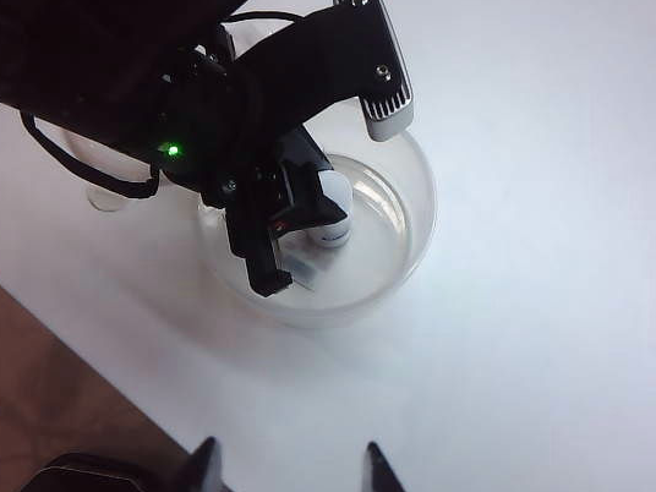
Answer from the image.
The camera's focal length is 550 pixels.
Please tell me the depth of the spot at column 340, row 448 as seen from the camera. [centimetres] Digits only.
37.5

Guess how far the spot at column 63, row 253 is from the lens. [centimetres] Digits only.
43.0

Can you tell me whether the spot at column 327, row 274 or the spot at column 11, row 332 is closer to the camera?
spot at column 327, row 274

Is it more than 60 centimetres from the camera to the spot at column 639, row 366? (yes/no)
No

For the log: distance between the spot at column 639, row 366 and the spot at column 340, row 448 (centimetres)? Digits only.
21.2

distance from camera to the spot at column 185, row 118 (centimetres)? Digits only.
23.7

